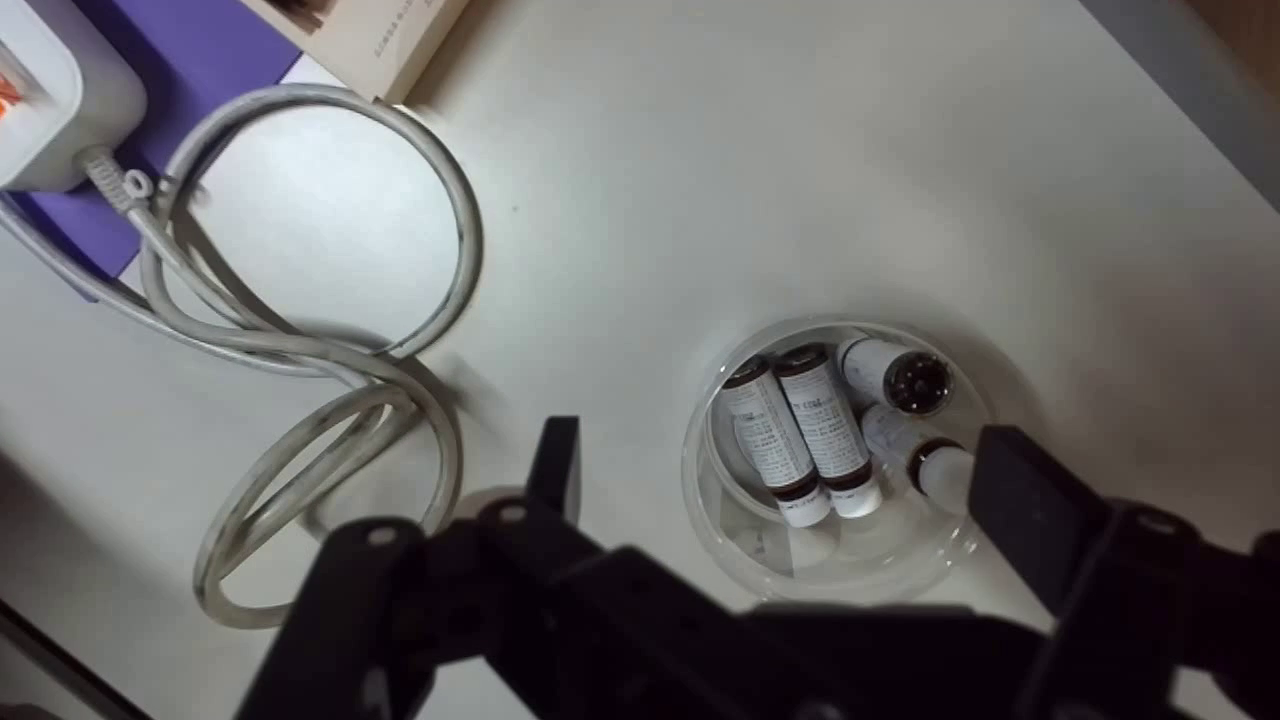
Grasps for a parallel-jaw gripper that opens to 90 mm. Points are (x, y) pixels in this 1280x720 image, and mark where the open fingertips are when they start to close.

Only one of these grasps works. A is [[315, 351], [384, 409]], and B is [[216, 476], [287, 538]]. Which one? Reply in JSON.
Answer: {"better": "B", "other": "off_balance"}

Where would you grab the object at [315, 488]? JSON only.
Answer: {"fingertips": [[210, 476], [325, 499]]}

